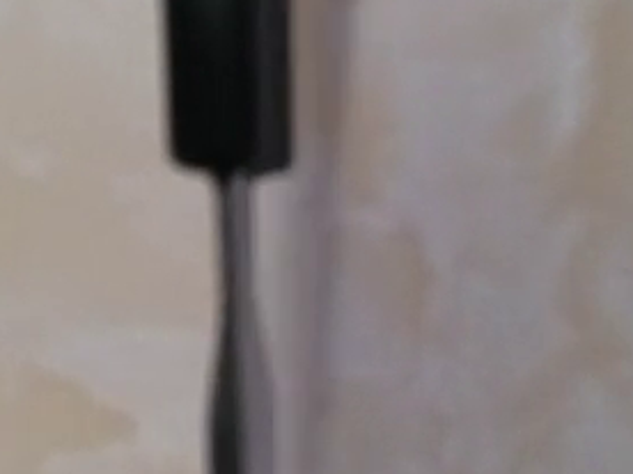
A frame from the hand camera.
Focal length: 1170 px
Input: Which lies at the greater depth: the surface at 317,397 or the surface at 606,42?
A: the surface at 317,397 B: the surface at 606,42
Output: B: the surface at 606,42
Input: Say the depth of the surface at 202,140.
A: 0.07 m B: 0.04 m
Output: A: 0.07 m
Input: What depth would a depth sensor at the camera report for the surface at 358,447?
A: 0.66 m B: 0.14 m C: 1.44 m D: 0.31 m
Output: B: 0.14 m
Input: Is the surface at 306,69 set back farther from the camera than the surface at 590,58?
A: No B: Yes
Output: A: No
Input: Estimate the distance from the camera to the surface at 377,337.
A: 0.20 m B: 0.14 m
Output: B: 0.14 m
